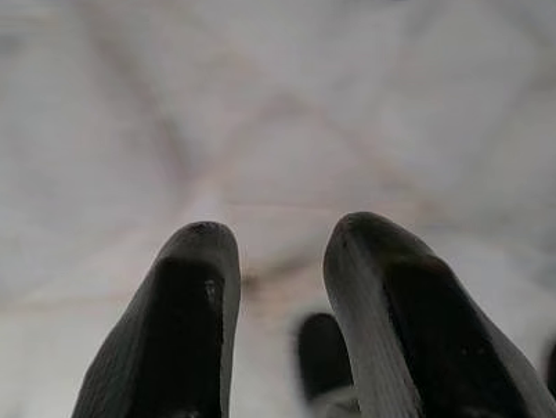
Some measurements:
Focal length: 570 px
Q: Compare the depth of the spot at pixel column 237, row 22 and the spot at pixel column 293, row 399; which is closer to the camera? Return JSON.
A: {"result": "spot at pixel column 293, row 399"}
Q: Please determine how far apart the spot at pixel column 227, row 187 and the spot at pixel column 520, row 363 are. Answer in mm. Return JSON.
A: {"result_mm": 676}
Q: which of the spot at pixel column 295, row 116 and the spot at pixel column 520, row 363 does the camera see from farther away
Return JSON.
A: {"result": "spot at pixel column 295, row 116"}
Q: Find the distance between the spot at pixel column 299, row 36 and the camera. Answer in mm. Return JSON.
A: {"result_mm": 791}
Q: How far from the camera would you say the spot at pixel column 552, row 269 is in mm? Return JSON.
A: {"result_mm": 737}
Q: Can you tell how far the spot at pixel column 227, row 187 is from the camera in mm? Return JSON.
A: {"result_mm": 735}
